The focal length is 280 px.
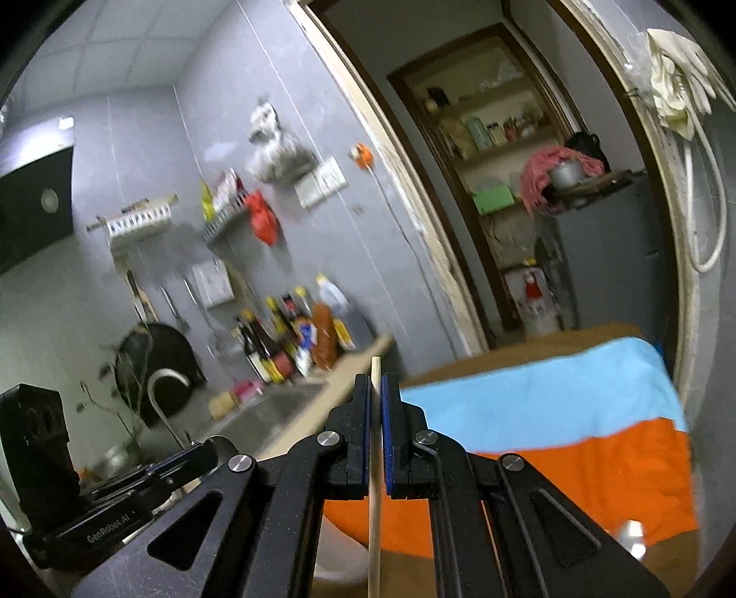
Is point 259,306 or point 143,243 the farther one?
point 259,306

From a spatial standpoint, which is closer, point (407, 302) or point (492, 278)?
point (407, 302)

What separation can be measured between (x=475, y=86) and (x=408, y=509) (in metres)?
2.195

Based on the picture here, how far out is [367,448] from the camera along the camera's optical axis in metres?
0.076

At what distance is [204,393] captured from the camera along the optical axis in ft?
2.746

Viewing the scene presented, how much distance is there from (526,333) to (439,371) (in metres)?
1.415

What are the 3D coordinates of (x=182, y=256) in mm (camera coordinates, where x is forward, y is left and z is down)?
(883, 703, -202)

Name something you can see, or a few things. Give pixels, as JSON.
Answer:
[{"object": "pale wooden chopstick", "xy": [374, 520]}]

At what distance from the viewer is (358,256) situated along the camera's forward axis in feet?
2.672

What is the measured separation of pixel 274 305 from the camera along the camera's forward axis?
3.296ft

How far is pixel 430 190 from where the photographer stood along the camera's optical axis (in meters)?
0.735

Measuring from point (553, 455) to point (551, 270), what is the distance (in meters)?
1.368

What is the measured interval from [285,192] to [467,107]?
4.941ft

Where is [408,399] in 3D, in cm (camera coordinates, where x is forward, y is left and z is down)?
(48.2, -6.9, 15.9)

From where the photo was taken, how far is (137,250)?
730 mm

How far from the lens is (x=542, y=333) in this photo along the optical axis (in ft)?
4.817

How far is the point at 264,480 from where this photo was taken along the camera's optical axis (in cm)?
6.3

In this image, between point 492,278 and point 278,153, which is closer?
point 278,153
